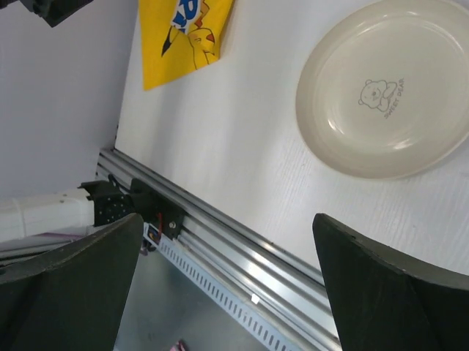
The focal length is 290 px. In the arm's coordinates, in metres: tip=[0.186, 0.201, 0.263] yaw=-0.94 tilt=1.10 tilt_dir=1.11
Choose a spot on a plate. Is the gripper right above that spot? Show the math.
Plate: at (383, 91)
Spot straight below the gripper: (370, 202)
Gap right in the image: about 0.018 m
Gap up in the image: about 0.128 m
Image right, in the arm's axes = (cos(yaw), sin(yaw)) = (cos(-0.94), sin(-0.94)) = (0.590, -0.808)
Image up, in the arm's axes = (-sin(yaw), cos(yaw)) = (0.808, 0.590)
Move = gap right * image right + gap up * image up = 0.018 * (0.590, -0.808) + 0.128 * (0.808, 0.590) = (0.114, 0.061) m
Goal = tip + move = (0.186, 0.201) + (0.114, 0.061) = (0.300, 0.262) m
Distance to move = sqrt(0.114^2 + 0.061^2) = 0.129 m
Lined up (within 0.02 m)? 0.129 >= 0.02, so no
